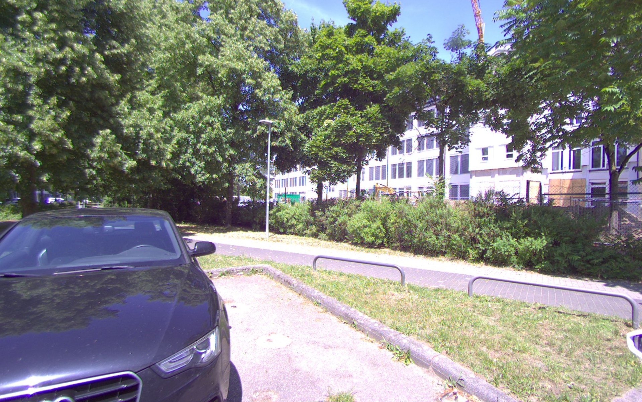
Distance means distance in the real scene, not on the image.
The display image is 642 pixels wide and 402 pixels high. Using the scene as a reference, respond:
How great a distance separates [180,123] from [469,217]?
12.1m

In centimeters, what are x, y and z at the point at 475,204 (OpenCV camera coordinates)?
(417, 2, 906)

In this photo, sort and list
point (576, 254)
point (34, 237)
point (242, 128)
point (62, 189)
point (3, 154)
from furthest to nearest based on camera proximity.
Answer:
1. point (242, 128)
2. point (62, 189)
3. point (3, 154)
4. point (576, 254)
5. point (34, 237)

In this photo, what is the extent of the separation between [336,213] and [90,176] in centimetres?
811

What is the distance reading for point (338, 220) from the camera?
1232cm

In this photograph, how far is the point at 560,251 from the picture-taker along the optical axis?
7594 millimetres

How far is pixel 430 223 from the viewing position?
31.9 ft

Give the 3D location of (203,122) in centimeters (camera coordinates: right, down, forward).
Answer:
(-561, -365, 1541)

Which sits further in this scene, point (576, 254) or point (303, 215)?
point (303, 215)

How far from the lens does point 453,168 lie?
49.2 meters

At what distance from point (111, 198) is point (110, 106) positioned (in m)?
23.5

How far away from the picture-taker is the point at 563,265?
25.6 feet

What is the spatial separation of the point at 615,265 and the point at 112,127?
14060mm

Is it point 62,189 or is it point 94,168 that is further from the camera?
point 62,189

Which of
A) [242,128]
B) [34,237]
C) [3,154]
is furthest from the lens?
[242,128]

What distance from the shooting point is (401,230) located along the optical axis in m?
10.5

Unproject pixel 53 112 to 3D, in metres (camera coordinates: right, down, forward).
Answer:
(-6.96, -2.25, 8.49)

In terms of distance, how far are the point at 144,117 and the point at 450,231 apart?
32.1ft

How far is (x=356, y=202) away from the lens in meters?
13.0

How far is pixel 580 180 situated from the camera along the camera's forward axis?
3513 cm

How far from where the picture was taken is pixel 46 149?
27.5 feet

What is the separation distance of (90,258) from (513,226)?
29.8 ft

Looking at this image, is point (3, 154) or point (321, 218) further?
point (321, 218)
